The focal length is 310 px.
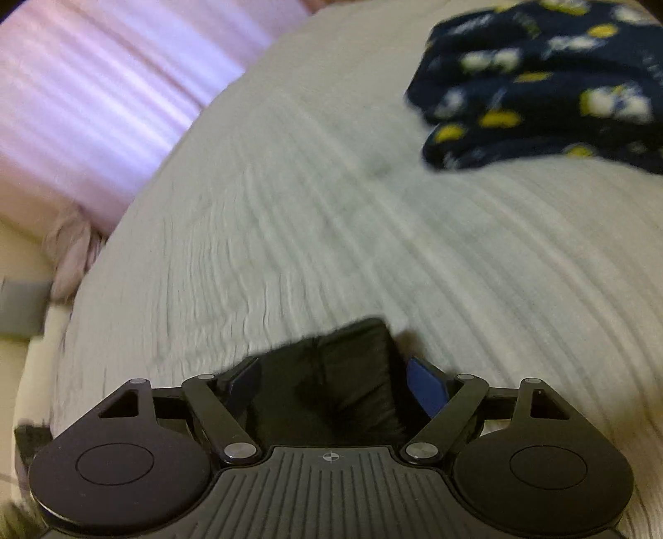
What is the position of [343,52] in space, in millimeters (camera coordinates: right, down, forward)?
(20, -494, 516)

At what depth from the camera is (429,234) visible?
245mm

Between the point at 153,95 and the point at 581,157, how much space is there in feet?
5.525

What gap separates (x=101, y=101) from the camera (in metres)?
0.997

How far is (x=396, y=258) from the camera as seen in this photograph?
0.255 m

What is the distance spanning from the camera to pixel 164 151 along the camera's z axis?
137.7 centimetres

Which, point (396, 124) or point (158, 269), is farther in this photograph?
point (158, 269)

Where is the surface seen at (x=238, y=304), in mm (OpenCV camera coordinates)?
(-115, 22, 359)

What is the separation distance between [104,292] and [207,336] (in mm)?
841

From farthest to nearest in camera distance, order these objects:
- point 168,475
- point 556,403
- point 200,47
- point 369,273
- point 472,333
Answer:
point 200,47
point 369,273
point 472,333
point 556,403
point 168,475

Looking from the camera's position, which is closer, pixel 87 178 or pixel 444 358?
pixel 444 358

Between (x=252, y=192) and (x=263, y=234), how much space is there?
113 millimetres

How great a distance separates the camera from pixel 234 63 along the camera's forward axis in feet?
3.869

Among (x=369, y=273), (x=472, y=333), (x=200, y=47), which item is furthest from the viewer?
(x=200, y=47)

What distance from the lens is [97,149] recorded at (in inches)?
46.08

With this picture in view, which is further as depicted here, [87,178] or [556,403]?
[87,178]

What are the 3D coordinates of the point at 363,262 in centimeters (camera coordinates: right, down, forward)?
(2.6, -2.2, 27.5)

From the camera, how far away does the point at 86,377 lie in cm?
72.2

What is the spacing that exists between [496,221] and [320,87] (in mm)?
454

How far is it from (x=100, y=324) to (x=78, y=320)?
1.871ft

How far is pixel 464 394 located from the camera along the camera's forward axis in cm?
8.2

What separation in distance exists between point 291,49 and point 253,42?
2.061 ft

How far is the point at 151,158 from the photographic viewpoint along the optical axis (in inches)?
53.98
